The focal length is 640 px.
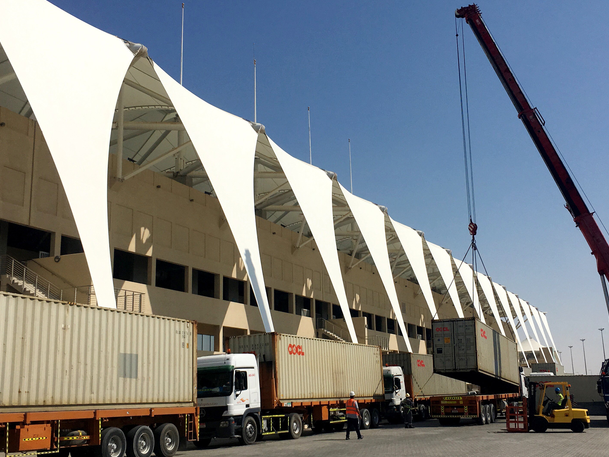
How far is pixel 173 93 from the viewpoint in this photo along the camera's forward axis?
28.4 metres

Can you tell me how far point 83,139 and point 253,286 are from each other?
10259mm

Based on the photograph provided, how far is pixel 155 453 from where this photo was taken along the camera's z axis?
18.2 meters

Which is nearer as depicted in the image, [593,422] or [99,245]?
[99,245]

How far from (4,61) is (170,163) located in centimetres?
1185

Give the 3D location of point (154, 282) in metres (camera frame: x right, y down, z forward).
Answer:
(-7.34, 2.63, 31.85)

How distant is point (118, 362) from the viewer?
54.5 feet

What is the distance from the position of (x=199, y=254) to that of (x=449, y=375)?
14.6m

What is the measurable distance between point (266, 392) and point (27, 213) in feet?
39.2

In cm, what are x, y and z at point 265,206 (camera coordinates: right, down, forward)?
(-265, -155, 4467)

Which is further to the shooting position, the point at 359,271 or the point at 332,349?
the point at 359,271

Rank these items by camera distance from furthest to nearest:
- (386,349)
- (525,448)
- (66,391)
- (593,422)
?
(386,349)
(593,422)
(525,448)
(66,391)

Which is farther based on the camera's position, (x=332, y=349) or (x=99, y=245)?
(x=332, y=349)

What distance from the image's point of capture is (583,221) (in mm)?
30938

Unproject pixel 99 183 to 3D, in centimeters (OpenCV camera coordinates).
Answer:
(-702, -156, 2246)

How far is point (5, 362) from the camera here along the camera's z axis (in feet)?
44.7

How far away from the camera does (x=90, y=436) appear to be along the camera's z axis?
15.7 meters

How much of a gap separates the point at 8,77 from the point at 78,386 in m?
12.4

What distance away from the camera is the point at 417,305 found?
70.8m

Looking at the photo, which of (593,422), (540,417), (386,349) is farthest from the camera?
(386,349)

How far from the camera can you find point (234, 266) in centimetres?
3787

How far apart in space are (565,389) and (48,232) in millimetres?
22192

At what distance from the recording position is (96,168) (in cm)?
2254
